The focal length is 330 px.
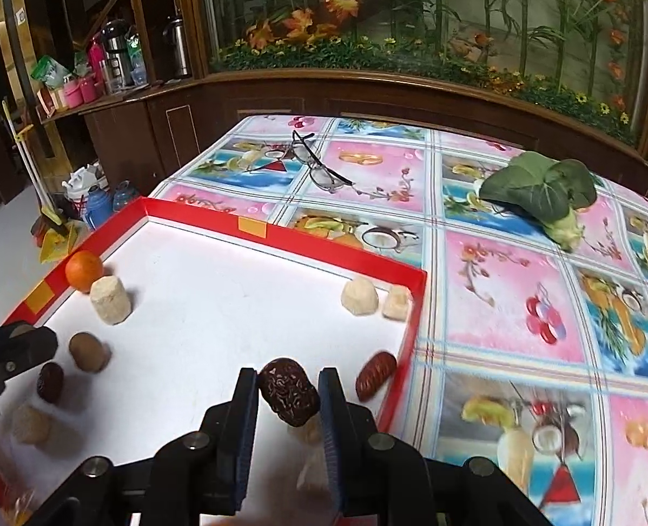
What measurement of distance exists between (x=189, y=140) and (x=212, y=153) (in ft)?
3.154

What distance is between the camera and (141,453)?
129 millimetres

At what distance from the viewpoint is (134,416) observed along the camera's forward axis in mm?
144

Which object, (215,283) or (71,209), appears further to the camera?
(71,209)

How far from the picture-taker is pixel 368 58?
0.959 meters

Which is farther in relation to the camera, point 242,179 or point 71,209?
point 71,209

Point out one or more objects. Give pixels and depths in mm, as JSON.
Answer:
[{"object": "red date", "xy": [288, 392], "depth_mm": 111}]

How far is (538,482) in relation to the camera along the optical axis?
125 millimetres

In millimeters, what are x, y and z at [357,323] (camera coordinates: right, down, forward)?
(21, 37, 202)

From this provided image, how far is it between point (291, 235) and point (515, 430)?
0.630 feet

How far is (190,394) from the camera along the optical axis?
15.9 centimetres

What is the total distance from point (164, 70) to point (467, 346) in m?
1.439

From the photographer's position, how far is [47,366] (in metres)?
0.142

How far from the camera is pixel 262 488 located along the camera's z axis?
0.415 ft

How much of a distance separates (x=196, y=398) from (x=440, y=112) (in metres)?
1.087

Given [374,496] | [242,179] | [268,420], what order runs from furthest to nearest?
[242,179]
[268,420]
[374,496]

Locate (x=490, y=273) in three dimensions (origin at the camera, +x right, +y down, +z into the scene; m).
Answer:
(0.135, 0.006, 0.244)

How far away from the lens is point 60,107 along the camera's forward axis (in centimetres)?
110.4
